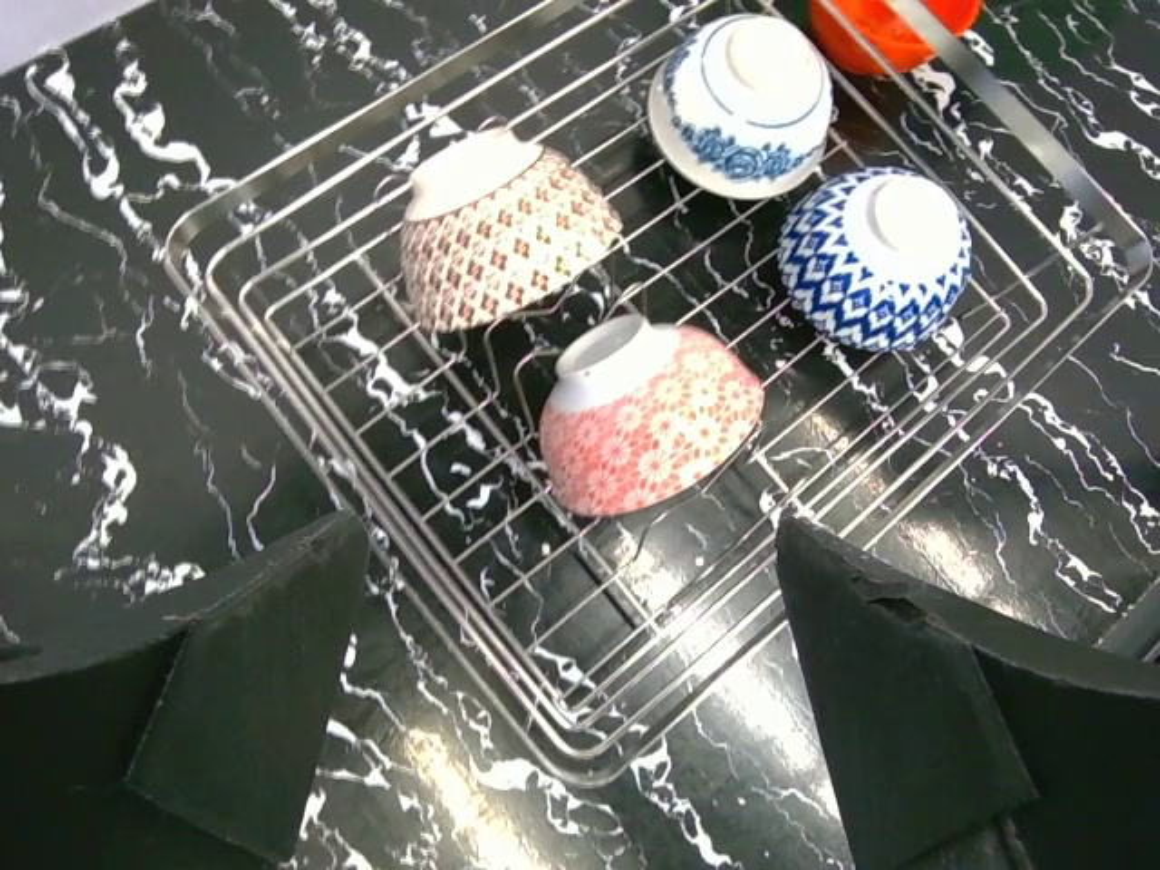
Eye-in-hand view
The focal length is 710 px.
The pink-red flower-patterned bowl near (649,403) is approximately 10 centimetres in width.
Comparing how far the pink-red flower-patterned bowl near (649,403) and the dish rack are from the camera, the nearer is the pink-red flower-patterned bowl.
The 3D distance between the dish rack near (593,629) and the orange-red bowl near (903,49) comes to 42 centimetres.
